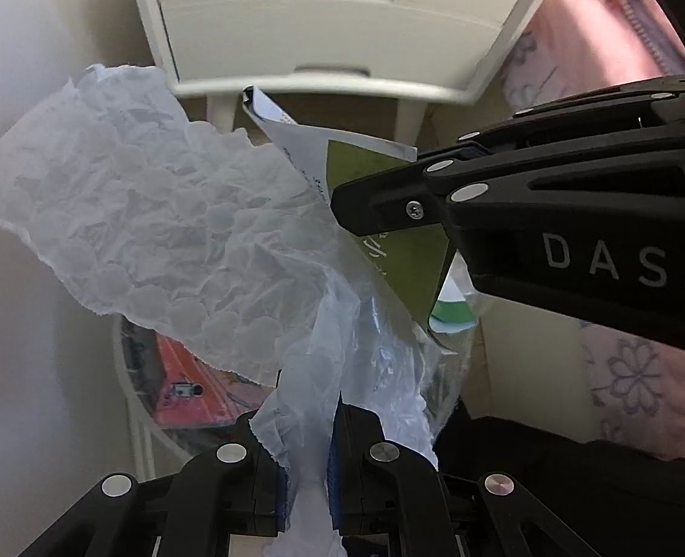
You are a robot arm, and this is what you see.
Question: Judging by depth only, is the point at [406, 137] nearer to the viewer than the point at [485, 485]? True or false?
Answer: False.

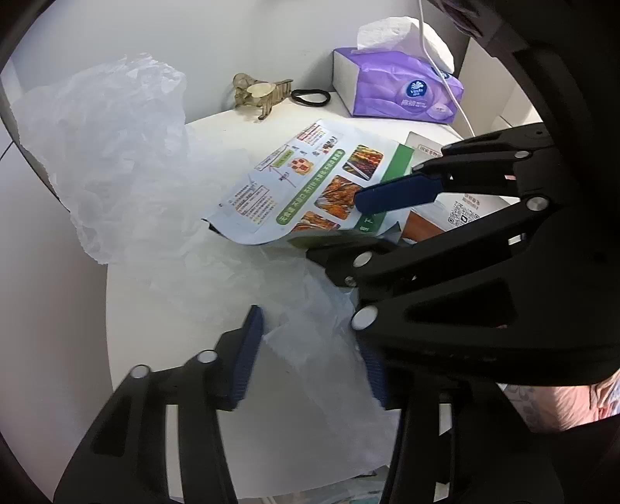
Question: Judging by depth only, is the point at [469, 100] nearer to the viewer than the point at [183, 254]? True or false?
Answer: False.

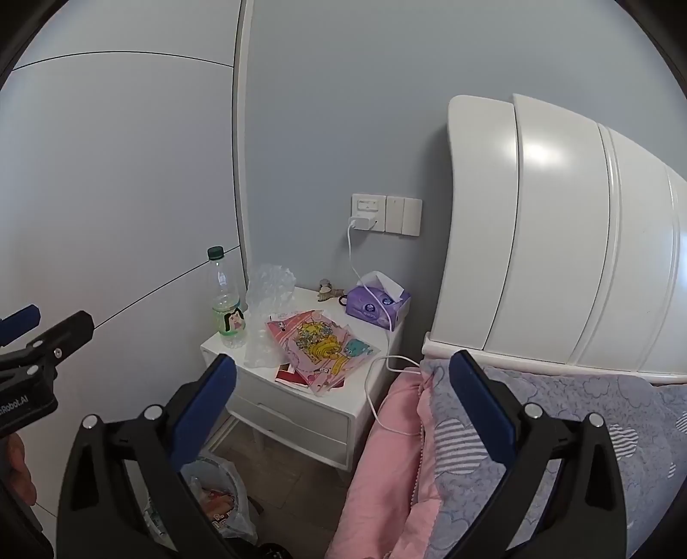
Question: Judging by depth only, is the point at [521, 130] nearer to the viewer than the point at [374, 283]? True or false?
Answer: True.

